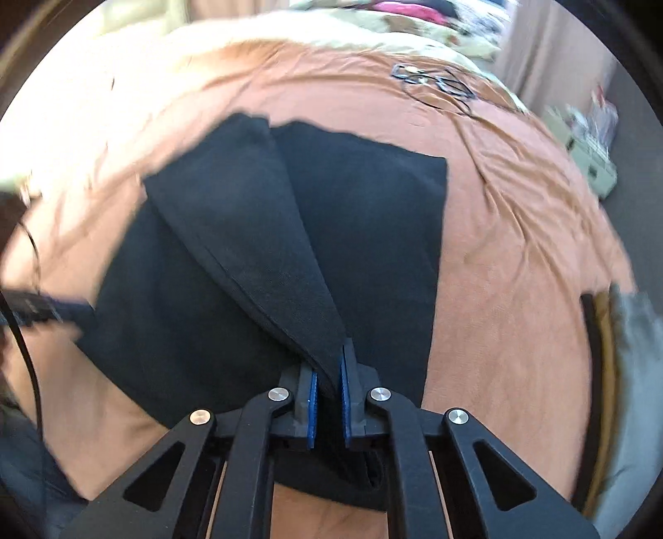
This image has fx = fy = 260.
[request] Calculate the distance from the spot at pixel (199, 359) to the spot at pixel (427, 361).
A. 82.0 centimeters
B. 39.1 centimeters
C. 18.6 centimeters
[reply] C
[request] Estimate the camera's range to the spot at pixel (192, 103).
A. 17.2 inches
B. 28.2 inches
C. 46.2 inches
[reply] A
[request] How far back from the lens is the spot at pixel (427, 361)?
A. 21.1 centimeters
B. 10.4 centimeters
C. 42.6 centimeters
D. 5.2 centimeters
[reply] A
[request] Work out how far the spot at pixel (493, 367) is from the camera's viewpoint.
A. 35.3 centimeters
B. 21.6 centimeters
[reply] B
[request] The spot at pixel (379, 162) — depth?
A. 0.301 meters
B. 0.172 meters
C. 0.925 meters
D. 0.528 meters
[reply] A
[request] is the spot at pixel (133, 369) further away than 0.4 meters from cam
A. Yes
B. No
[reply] B
